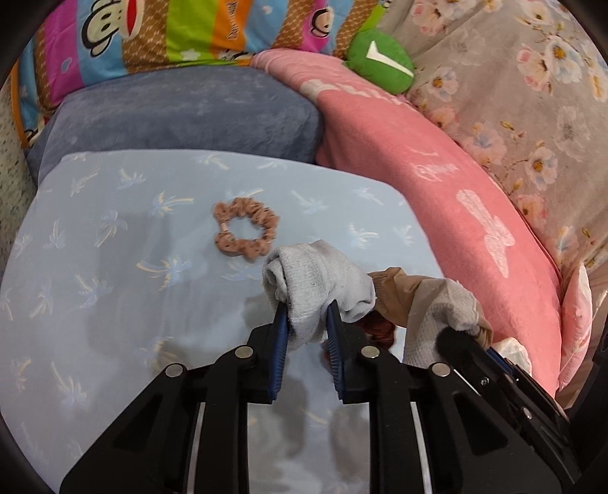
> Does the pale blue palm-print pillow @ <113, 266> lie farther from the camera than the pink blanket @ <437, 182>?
No
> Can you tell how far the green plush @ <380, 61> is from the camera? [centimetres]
76.8cm
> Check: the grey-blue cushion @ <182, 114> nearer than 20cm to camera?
No
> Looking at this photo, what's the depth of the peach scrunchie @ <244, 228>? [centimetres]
25.5cm
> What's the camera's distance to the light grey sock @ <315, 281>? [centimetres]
11.5cm
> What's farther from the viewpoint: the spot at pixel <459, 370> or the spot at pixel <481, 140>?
The spot at pixel <481, 140>
